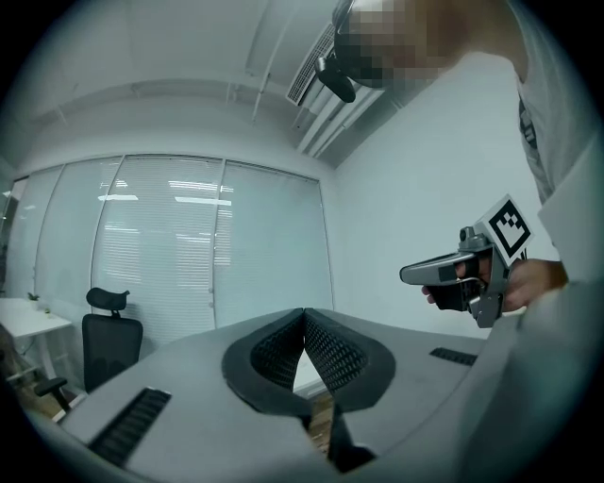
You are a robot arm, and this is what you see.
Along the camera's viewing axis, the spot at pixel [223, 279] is 1.07 metres out.
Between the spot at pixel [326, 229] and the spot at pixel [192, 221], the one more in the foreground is the spot at pixel [192, 221].
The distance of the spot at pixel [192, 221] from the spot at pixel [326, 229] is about 1.36 metres.
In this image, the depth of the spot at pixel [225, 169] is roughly 1.28 metres.
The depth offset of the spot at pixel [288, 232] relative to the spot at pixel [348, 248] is -0.22 metres.
